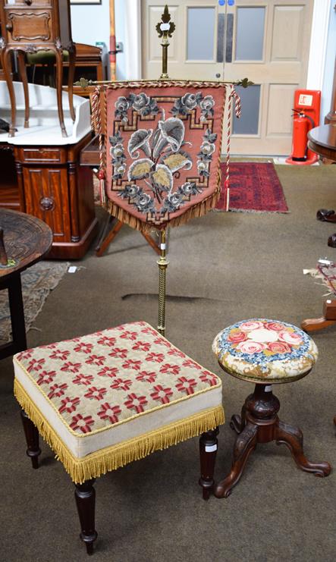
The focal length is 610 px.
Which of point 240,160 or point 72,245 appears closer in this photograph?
point 72,245

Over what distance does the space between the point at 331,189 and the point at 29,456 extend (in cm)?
408

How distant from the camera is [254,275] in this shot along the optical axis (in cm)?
373

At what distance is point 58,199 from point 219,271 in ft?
3.58

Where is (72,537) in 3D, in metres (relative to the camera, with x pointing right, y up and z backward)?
(-0.29, -0.78, -1.84)

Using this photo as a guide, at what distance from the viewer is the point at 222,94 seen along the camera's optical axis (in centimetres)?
210

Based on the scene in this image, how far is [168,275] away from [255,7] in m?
3.90

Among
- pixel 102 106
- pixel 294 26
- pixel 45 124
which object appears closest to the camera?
pixel 102 106

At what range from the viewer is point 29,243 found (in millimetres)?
2229

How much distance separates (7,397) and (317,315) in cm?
164

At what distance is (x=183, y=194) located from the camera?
86.3 inches

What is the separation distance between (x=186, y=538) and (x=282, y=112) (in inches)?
223

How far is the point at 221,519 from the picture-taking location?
190cm

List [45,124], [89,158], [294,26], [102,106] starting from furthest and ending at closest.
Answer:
[294,26] > [45,124] > [89,158] > [102,106]

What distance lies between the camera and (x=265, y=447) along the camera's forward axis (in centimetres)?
224

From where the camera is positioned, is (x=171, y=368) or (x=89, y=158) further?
(x=89, y=158)

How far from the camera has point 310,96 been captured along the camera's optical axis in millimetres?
6391

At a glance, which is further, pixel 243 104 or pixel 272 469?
pixel 243 104

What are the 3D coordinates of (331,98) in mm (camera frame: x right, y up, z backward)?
(1720, 1912, -6383)

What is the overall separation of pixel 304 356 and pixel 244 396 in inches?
27.0

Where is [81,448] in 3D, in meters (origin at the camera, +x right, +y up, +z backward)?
(-0.23, -0.45, -1.62)

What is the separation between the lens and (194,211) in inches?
88.0

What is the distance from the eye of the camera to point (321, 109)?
21.6ft
